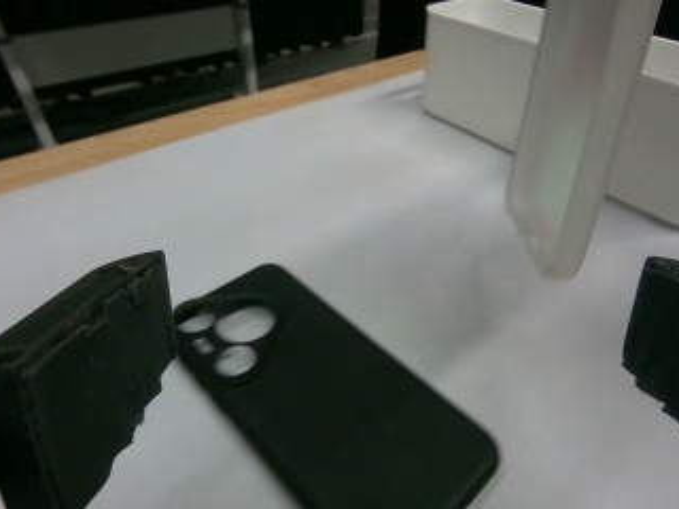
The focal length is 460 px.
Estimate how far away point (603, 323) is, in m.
0.259
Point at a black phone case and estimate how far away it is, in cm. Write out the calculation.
Pixel: (332, 410)
Edges: (271, 470), (374, 343)
Apparent span = √((374 - 271)² + (470 - 343)²) = 164 px
True span ≈ 7.5 cm
Distance from the camera = focal length × true span / apparent span = 460 × 7.5 / 164 = 21.0 cm
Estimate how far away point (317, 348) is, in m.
0.227
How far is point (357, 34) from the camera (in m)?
2.592
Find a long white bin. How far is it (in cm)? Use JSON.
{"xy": [673, 117], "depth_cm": 29.3}
